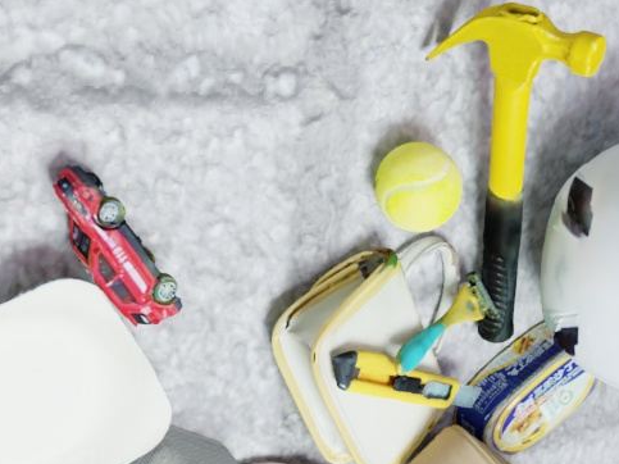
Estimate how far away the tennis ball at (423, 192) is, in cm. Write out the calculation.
Edges: (418, 141), (418, 233)
True size parallel to the image plane ≈ 6.8 cm
Size in the image = 233 - 141 = 92 px
Focal length ≈ 1180 px
Distance = focal length × true size / size in the image = 1180 × 6.8 / 92 = 87.2 cm
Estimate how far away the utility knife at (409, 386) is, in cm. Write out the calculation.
Edges: (331, 365), (479, 394)
True size parallel to the image plane ≈ 11.7 cm
Size in the image = √((479 - 331)² + (394 - 365)²) = 151 px
Distance = focal length × true size / size in the image = 1180 × 11.7 / 151 = 91.4 cm
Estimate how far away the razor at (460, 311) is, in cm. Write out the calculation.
Edges: (484, 287), (404, 373)
True size parallel to the image plane ≈ 9.2 cm
Size in the image = √((484 - 404)² + (373 - 287)²) = 117 px
Distance = focal length × true size / size in the image = 1180 × 9.2 / 117 = 92.8 cm
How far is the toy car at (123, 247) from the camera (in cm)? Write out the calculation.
Edges: (60, 170), (161, 320)
True size parallel to the image plane ≈ 11.8 cm
Size in the image = √((161 - 60)² + (320 - 170)²) = 181 px
Distance = focal length × true size / size in the image = 1180 × 11.8 / 181 = 76.9 cm
